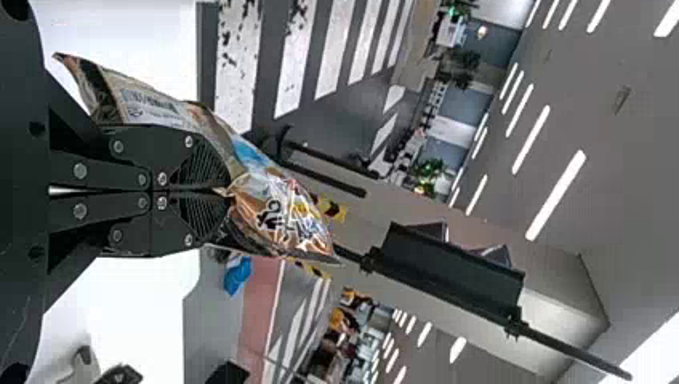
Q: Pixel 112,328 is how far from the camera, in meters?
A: That's 0.756 m.
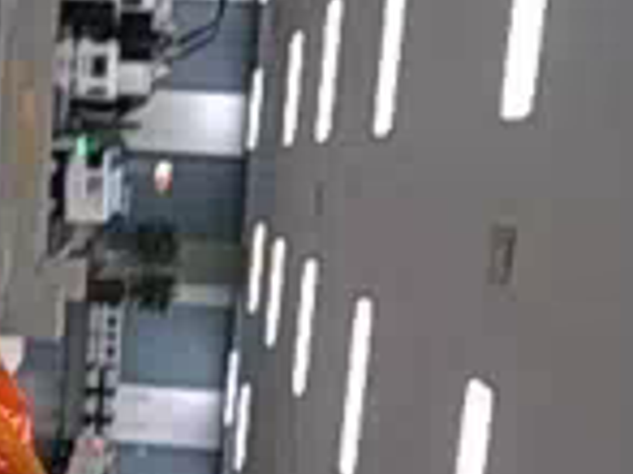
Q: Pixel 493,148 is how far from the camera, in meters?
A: That's 4.568 m.
